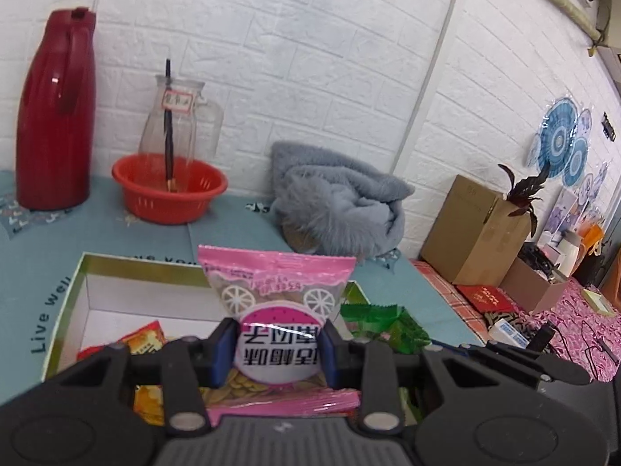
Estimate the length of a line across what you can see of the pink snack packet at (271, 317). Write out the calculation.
True size ~ 5.6 cm
Edges: (266, 383), (277, 252)
Apparent size = sqrt((277 - 266)**2 + (383 - 252)**2) = 131 px
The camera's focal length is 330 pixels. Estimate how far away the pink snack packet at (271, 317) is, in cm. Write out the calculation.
Depth = focal length * true size / apparent size = 330 * 5.6 / 131 = 14.1 cm
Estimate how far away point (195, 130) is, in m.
0.468
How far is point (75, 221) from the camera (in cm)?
40.4
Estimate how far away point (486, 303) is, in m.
0.720
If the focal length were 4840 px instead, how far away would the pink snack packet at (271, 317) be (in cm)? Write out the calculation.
Depth = focal length * true size / apparent size = 4840 * 5.6 / 131 = 206.9 cm
